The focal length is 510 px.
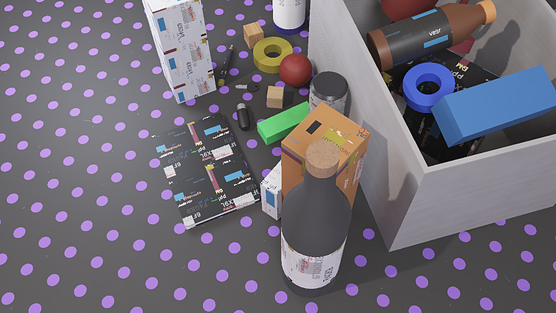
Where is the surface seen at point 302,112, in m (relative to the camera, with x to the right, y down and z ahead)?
(0.040, -0.072, 0.826)

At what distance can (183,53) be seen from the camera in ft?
2.549

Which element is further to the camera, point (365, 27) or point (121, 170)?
point (365, 27)

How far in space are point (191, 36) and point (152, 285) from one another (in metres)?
0.361

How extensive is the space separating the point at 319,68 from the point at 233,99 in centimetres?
15.5

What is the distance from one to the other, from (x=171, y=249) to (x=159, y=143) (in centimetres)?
17.7

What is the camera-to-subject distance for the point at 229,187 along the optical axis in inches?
30.15

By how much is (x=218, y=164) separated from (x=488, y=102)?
39.3 cm

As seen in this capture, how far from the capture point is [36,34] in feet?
3.131

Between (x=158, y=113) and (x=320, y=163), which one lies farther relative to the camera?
(x=158, y=113)

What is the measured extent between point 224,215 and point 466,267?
0.349 metres

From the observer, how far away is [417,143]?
79.7cm

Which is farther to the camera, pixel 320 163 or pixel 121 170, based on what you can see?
pixel 121 170

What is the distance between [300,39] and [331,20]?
21.9 centimetres

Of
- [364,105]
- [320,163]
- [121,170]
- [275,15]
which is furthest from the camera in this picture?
[275,15]

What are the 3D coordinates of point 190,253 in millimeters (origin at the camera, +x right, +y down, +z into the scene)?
(-124, 137, 722)

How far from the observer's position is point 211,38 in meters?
0.944

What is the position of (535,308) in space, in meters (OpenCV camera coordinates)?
(0.340, 0.201, 0.676)

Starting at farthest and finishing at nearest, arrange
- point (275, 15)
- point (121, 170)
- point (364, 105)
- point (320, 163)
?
point (275, 15) > point (121, 170) > point (364, 105) > point (320, 163)

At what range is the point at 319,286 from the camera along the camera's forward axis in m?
0.651

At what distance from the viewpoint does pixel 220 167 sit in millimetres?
784

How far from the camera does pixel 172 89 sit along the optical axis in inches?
33.43

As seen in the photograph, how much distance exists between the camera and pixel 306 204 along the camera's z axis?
19.85 inches
